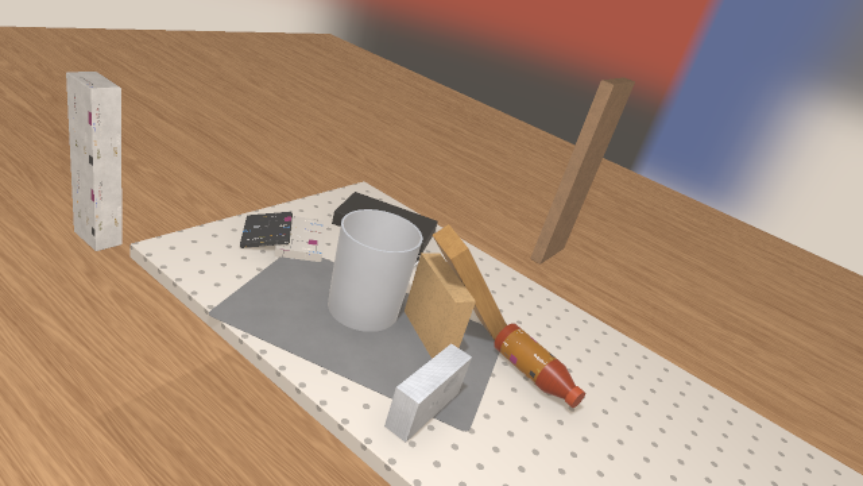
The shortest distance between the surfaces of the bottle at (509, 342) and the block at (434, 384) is 11 cm.
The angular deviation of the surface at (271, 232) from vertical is 74 deg.
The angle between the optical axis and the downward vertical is 62 deg.
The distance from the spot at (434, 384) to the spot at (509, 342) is 21 cm.
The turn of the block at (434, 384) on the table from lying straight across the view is 55 deg.
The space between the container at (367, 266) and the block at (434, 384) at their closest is 12 cm.
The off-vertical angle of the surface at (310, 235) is 90 deg.
